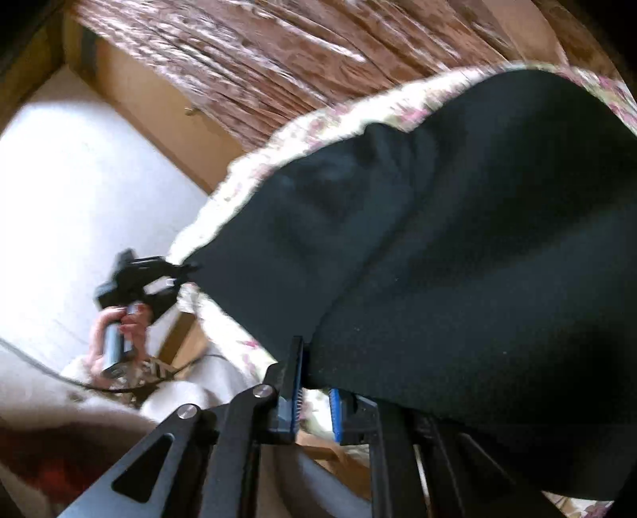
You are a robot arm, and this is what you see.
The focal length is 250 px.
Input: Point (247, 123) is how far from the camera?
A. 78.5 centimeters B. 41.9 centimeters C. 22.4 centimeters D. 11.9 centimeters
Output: A.
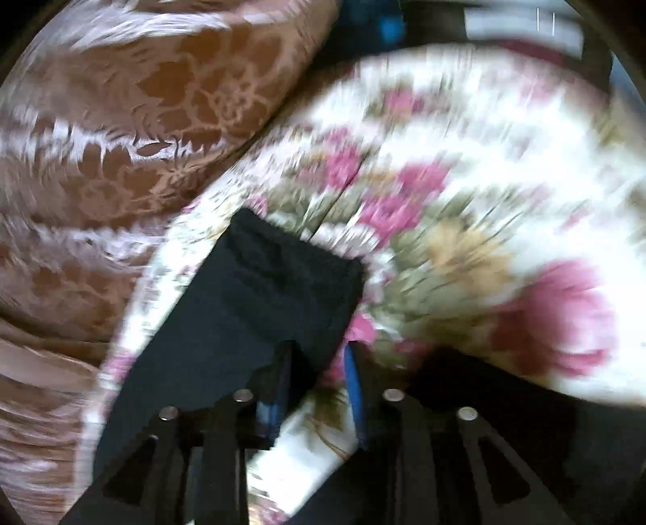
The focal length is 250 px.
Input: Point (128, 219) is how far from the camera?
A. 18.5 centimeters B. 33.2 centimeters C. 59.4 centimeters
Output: B.
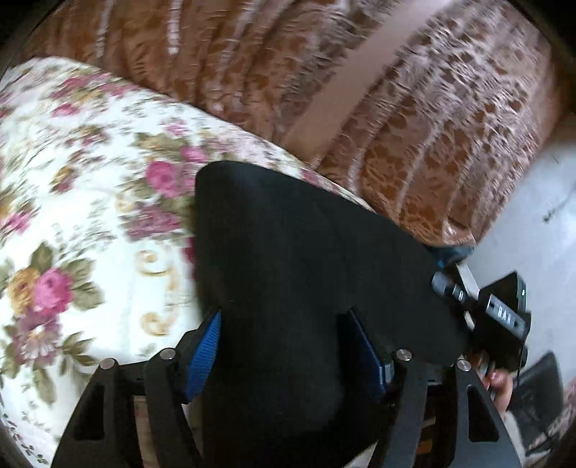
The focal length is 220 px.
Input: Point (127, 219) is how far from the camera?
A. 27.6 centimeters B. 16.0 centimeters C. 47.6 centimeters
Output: B.
